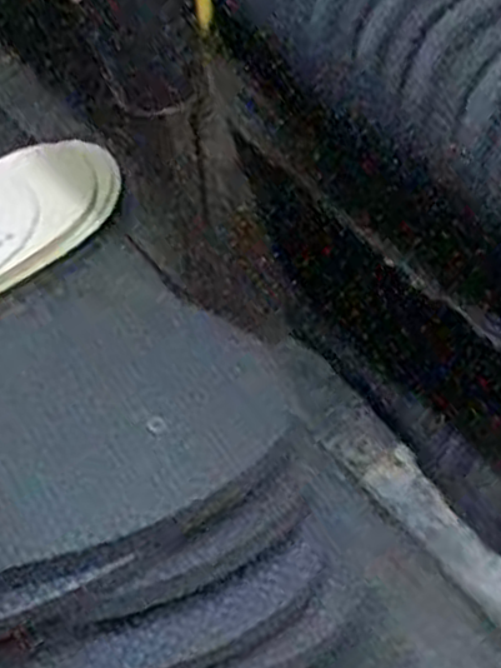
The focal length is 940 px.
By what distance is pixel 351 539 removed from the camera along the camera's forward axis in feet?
1.585

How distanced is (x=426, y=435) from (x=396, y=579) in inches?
3.26

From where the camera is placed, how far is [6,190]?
2.212 ft

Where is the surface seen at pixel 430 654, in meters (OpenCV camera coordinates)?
(0.085, 0.152, 0.434)

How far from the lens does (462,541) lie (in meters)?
0.474

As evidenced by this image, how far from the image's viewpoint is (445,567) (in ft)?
1.515

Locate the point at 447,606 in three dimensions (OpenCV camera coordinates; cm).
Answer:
(9.6, 13.2, 44.7)

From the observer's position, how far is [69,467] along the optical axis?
528 mm

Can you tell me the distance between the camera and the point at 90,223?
643mm

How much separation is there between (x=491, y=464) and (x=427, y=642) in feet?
0.321

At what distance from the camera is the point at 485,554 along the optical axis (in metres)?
0.467

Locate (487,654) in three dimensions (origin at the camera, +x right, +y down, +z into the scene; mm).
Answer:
(112, 151, 431)

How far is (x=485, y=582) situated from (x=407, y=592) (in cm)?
3.9

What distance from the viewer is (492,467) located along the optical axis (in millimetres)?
478

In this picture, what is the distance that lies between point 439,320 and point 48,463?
231 mm

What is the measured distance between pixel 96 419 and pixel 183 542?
0.084 meters

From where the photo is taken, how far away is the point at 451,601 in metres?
0.449
